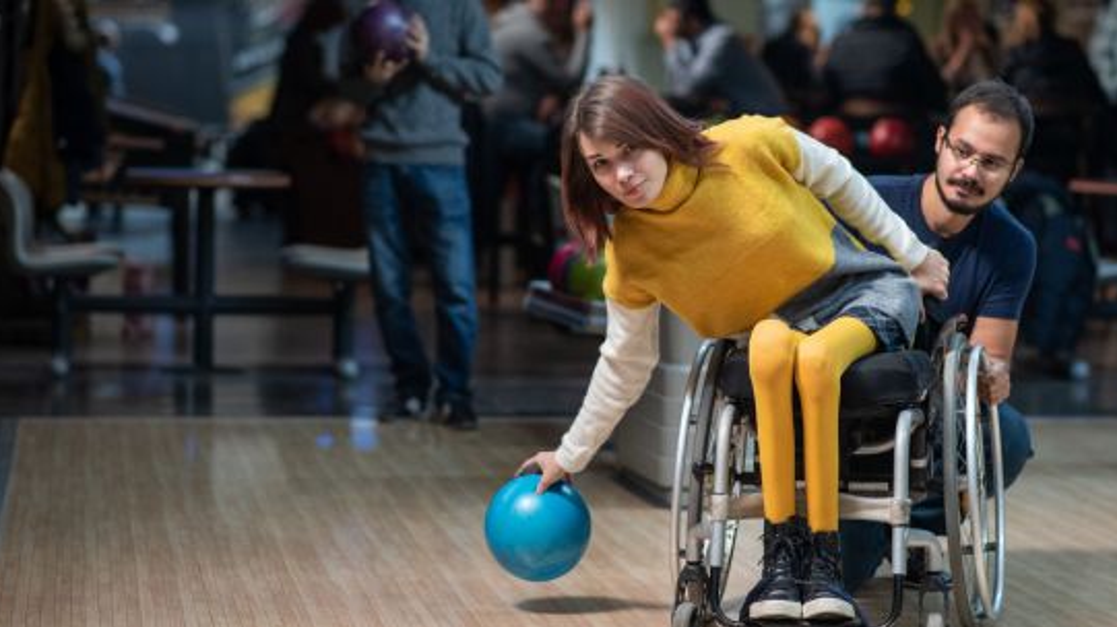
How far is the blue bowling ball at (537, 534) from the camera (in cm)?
469.5
